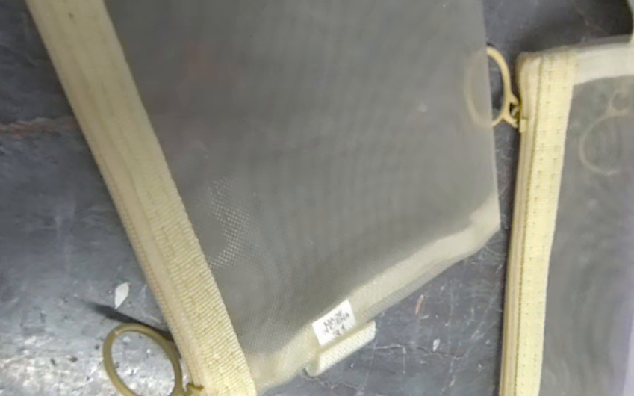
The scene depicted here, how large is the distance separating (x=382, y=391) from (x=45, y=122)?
0.147 m

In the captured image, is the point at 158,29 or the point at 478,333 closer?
the point at 158,29

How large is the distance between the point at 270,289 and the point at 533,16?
0.404ft

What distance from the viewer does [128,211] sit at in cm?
11.6

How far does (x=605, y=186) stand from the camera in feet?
0.731

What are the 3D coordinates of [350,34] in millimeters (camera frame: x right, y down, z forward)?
(8, -42, 150)

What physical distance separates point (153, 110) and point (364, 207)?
0.241 ft

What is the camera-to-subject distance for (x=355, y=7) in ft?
0.488

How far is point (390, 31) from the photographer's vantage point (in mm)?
157

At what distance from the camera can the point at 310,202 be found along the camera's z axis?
154mm

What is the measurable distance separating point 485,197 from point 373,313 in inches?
2.64

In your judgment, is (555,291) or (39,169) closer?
(39,169)

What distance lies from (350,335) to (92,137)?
91 millimetres

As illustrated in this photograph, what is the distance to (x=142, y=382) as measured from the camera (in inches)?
5.32

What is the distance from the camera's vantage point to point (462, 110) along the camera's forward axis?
18.0cm

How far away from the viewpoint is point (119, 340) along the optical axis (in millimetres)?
129

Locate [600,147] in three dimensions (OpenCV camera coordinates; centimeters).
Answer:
(10.8, -1.6, 21.9)

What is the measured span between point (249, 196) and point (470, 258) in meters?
0.099

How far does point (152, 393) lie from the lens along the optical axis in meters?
0.138

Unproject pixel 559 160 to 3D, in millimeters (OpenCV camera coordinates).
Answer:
(83, -11, 193)

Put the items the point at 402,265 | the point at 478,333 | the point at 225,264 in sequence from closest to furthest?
1. the point at 225,264
2. the point at 402,265
3. the point at 478,333

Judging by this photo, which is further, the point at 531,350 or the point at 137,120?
the point at 531,350

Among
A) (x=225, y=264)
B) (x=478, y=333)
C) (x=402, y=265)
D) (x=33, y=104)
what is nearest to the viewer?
(x=33, y=104)
